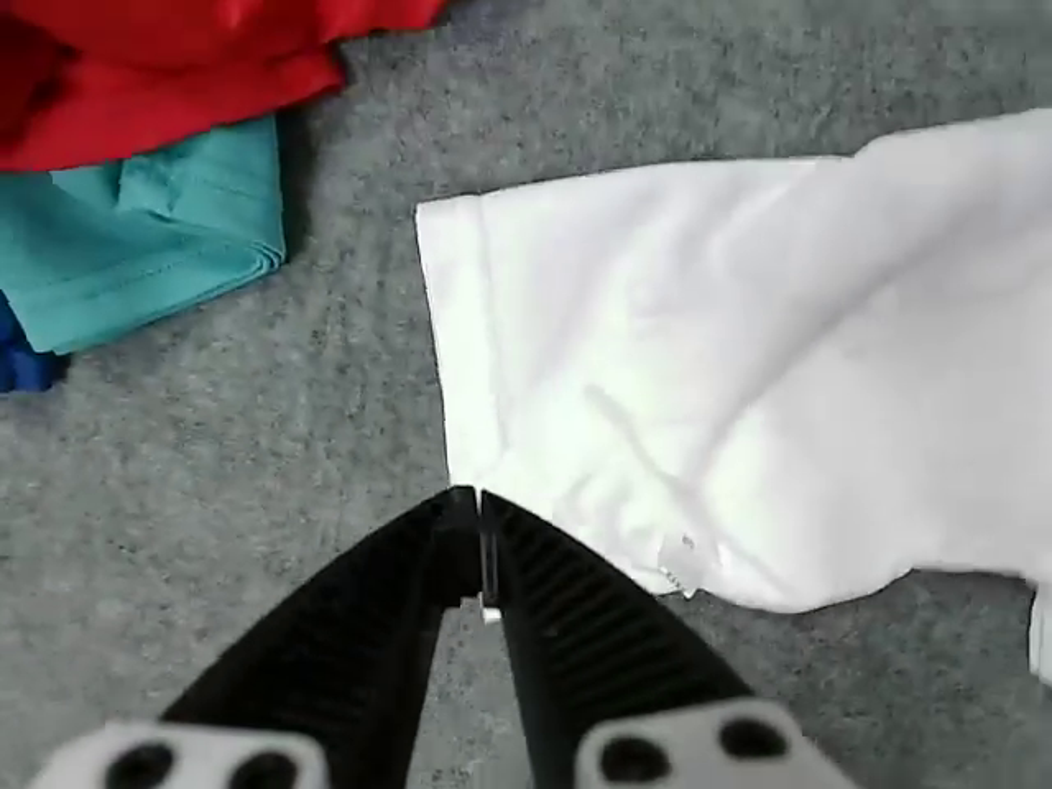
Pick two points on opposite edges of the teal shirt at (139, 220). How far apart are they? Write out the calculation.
Actual span ≈ 4.7 cm
Edge pixels: (127, 161), (161, 316)
Span in the image = sqrt((161 - 127)^2 + (316 - 161)^2) = 159 px
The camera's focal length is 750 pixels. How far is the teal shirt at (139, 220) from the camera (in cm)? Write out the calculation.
Depth = focal length * actual span / span in the image = 750 * 4.7 / 159 = 22.2 cm
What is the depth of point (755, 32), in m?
0.233
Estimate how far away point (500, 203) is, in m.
0.239
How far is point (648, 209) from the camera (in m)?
0.238
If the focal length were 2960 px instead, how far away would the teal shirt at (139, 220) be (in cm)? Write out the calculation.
Depth = focal length * actual span / span in the image = 2960 * 4.7 / 159 = 87.5 cm
